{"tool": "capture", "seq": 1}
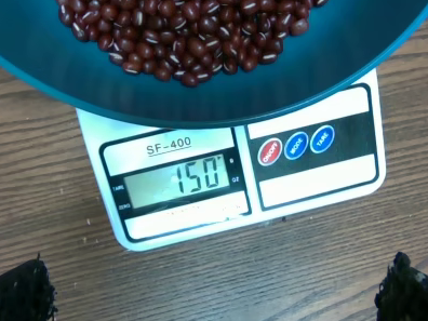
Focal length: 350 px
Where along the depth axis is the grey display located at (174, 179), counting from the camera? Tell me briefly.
18.4 cm or so.
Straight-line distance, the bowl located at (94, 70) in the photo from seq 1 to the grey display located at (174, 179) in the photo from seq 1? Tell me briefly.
Around 7.2 cm.
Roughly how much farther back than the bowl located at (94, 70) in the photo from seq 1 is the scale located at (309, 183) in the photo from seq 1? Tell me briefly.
Around 6.0 cm, I think.
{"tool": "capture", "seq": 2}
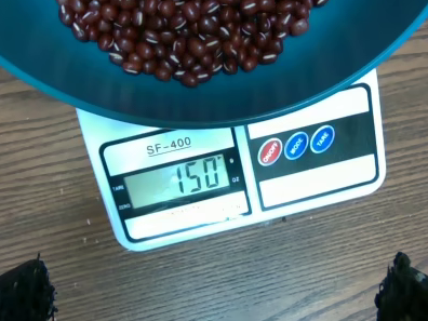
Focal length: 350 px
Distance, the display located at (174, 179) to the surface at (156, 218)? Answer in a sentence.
It comes to 2.4 cm.
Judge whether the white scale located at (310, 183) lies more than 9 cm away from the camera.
Yes.
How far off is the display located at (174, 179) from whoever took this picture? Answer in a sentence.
The display located at (174, 179) sits about 18.3 cm away.
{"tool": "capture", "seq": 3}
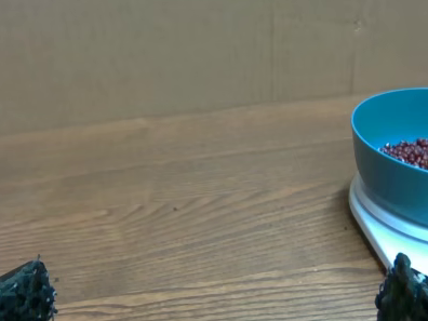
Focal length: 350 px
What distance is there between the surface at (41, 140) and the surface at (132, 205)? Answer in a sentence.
I get 27.0 cm.
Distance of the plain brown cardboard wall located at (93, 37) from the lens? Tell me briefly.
Somewhere near 54.9 cm.
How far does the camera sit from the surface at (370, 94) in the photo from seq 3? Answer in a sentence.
I'd say 61.1 cm.
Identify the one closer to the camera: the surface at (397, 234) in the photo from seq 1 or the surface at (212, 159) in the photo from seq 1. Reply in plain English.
The surface at (212, 159) in the photo from seq 1, by the look of it.
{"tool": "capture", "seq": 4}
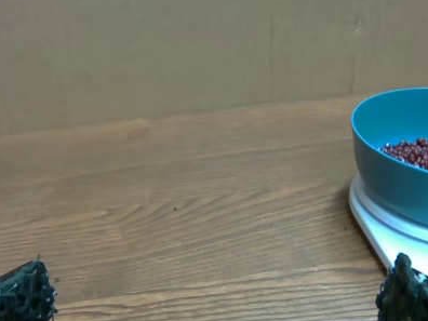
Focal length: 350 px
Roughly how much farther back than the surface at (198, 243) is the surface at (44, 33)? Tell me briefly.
Looks like 19.7 cm.
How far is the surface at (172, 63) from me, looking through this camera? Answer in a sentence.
I'd estimate 58.0 cm.
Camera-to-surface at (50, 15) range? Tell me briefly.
52.8 cm.
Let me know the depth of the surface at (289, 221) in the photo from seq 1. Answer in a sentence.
I'd estimate 20.8 cm.
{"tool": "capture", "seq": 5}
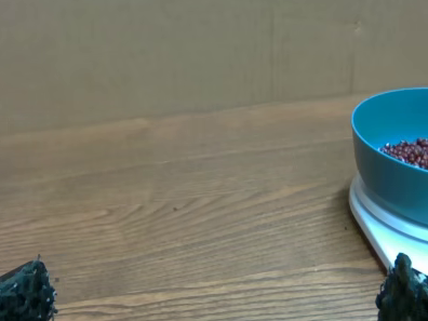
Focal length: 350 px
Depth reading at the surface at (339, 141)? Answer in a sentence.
Its depth is about 47.8 cm.
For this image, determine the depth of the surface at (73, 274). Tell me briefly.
Looks like 32.5 cm.
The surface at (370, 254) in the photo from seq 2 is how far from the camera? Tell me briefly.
21.3 cm or so.
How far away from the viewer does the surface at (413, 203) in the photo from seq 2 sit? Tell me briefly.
About 21.1 cm from the camera.
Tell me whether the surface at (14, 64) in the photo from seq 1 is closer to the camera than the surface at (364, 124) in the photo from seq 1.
Yes.
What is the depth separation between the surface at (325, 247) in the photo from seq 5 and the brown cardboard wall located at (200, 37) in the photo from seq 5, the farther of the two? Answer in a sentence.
It's 24.2 cm farther away.
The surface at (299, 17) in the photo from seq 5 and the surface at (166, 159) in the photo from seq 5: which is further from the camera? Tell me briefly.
the surface at (299, 17) in the photo from seq 5
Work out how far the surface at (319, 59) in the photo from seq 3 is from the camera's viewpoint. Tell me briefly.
Around 59.8 cm.
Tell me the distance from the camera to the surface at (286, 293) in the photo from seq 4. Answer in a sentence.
It's roughly 28.3 cm from the lens.
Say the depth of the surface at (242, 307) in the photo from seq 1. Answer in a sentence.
Its depth is about 21.2 cm.
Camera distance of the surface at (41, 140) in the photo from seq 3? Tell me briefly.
About 58.1 cm.
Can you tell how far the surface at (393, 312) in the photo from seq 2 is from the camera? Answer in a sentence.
The surface at (393, 312) in the photo from seq 2 sits about 9.5 cm away.
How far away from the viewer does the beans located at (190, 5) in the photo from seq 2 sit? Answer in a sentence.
I'd estimate 13.9 cm.
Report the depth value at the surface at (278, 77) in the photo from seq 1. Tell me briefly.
About 14.0 cm from the camera.
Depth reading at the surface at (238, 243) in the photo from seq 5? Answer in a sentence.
Its depth is about 33.6 cm.
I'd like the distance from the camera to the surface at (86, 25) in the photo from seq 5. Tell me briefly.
Somewhere near 53.9 cm.
